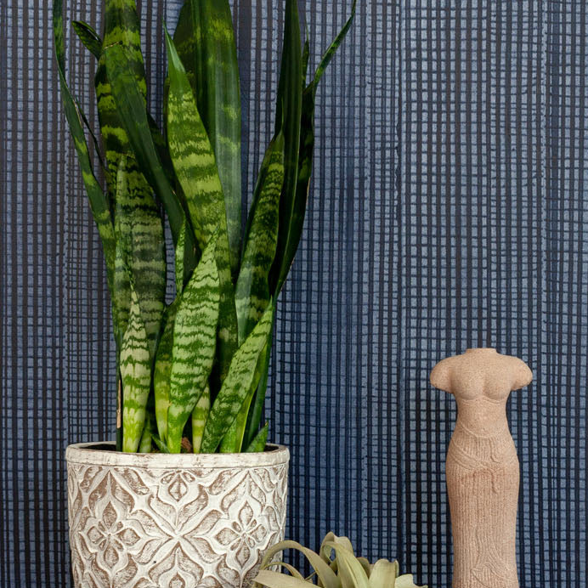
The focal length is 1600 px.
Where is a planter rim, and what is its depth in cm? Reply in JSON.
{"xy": [167, 460], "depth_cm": 135.8}
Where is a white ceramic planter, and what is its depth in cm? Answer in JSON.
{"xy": [171, 546], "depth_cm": 135.5}
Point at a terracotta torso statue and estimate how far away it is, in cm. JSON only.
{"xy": [482, 469], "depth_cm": 141.1}
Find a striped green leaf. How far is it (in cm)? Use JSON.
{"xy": [79, 130], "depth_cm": 141.8}
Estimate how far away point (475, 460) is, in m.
1.412
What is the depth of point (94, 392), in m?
1.626
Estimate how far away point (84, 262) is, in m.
1.632
